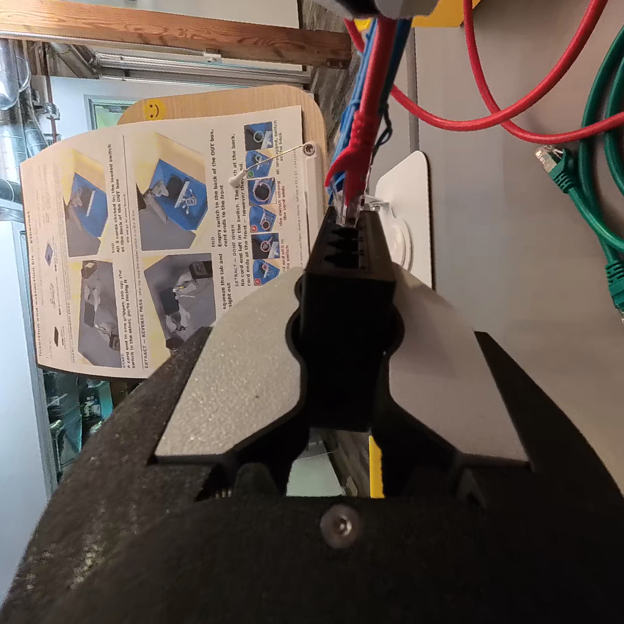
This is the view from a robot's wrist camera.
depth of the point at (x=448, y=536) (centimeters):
5
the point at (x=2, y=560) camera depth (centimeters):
259
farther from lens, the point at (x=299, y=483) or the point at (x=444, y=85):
point at (x=299, y=483)
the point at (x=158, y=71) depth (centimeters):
400
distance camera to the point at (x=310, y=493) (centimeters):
436
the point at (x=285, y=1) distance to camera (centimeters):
419
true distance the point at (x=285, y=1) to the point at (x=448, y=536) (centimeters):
584
